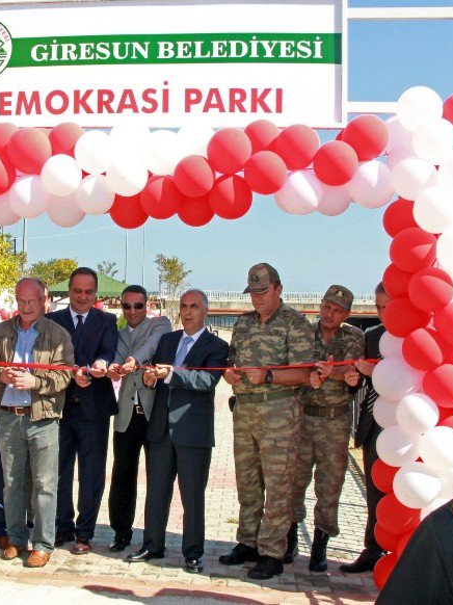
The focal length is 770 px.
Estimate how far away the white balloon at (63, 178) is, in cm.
513.3
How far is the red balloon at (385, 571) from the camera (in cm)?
477.3
